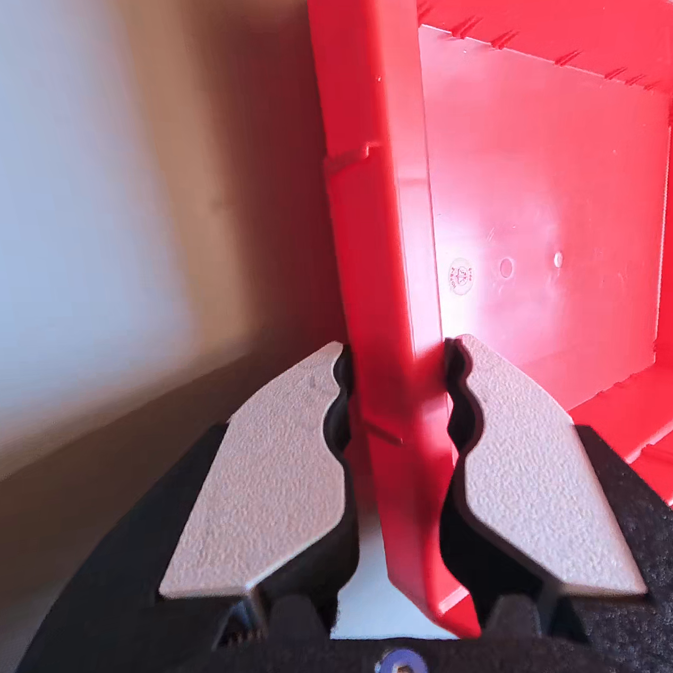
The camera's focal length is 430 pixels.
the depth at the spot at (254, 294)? 5.8 inches
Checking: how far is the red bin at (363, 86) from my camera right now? 4.2 inches
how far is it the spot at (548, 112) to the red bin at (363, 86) 5.6 inches
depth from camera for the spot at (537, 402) 3.6 inches
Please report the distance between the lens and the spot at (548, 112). 7.9 inches
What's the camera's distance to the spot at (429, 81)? 6.5 inches
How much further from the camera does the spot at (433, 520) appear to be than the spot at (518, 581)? 2.6 inches
